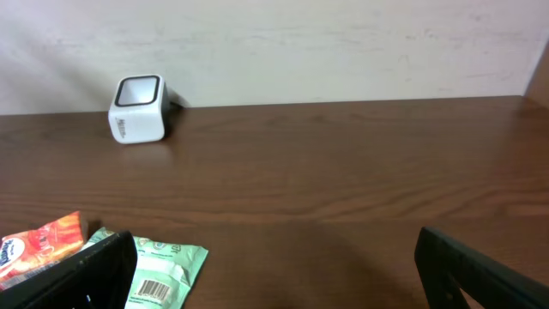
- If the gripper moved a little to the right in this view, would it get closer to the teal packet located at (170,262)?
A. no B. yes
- A. no
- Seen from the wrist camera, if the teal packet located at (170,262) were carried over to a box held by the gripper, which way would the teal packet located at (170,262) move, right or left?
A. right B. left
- A. right
